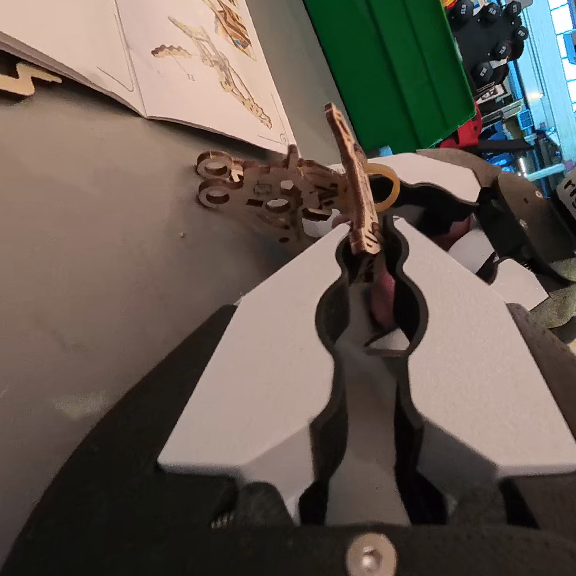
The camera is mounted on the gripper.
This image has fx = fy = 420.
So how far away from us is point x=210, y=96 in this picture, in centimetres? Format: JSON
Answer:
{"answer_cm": 17.7}
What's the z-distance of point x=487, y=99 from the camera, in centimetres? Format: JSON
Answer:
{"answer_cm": 282.4}
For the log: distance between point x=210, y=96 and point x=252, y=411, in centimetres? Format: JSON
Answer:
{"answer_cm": 14.4}
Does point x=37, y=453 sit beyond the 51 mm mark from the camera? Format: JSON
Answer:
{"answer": true}
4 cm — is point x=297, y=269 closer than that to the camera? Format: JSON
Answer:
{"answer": false}
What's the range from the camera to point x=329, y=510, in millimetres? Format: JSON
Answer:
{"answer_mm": 179}
